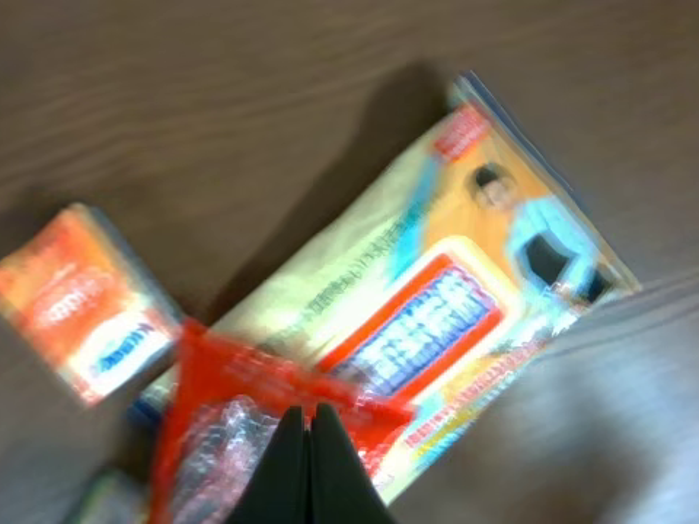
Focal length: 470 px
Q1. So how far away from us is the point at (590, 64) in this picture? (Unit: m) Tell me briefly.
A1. 0.267 m from the camera.

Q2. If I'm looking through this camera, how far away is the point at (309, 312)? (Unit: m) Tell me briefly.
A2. Roughly 0.221 m.

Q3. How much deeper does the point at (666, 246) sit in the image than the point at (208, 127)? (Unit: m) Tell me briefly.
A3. Around 0.052 m, I think.

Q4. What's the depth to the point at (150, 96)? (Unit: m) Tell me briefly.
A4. 0.224 m or so.

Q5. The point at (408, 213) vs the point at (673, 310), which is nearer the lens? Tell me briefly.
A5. the point at (408, 213)

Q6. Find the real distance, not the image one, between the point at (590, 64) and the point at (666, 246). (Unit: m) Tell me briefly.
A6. 0.112 m

